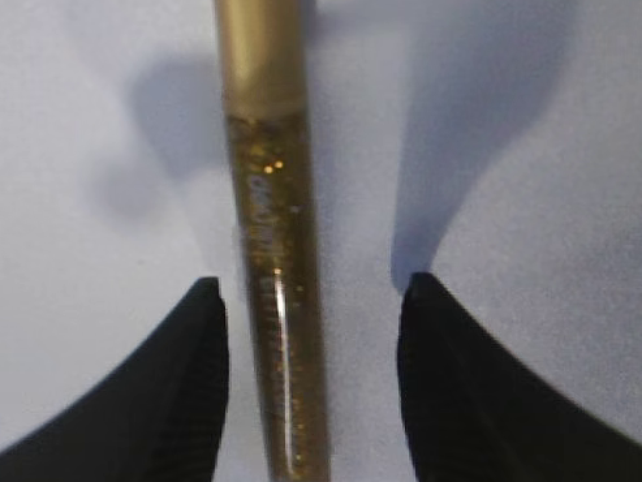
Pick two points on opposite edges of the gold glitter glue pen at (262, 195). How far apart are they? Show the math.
Actual span ≈ 1.3 cm
Opposite edges: (236, 198), (311, 192)
Apparent span = √((311 - 236)² + (198 - 192)²) = 75 px
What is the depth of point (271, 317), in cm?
11.6
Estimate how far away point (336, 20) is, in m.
0.11
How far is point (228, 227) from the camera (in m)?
0.13
